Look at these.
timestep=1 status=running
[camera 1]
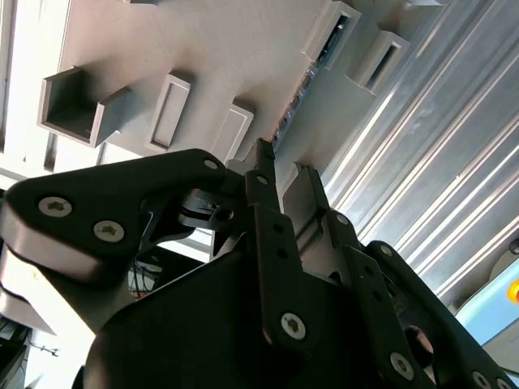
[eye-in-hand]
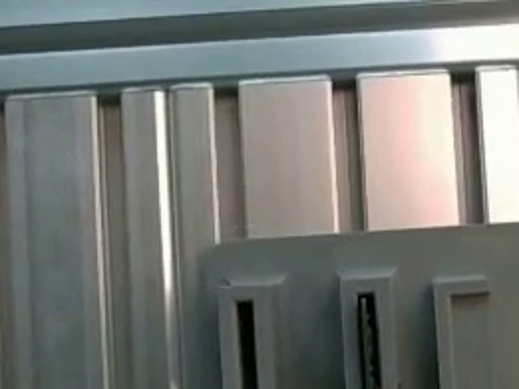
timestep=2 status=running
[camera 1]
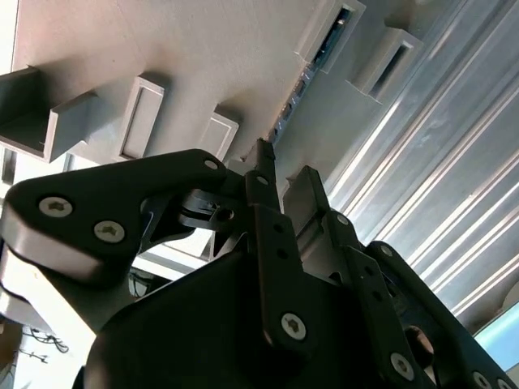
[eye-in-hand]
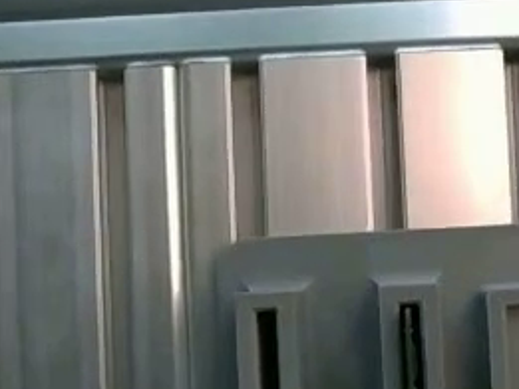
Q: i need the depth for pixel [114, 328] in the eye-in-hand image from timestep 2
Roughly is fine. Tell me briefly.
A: The depth is 9 inches.
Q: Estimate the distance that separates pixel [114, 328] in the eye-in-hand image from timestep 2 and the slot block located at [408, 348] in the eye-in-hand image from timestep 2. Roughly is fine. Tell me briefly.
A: 3 inches or so.
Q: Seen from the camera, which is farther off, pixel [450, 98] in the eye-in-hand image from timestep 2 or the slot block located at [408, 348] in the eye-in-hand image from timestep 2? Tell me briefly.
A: Pixel [450, 98] in the eye-in-hand image from timestep 2 is farther.
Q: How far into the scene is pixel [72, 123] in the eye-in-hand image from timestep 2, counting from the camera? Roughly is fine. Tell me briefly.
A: It's about 9 inches away.
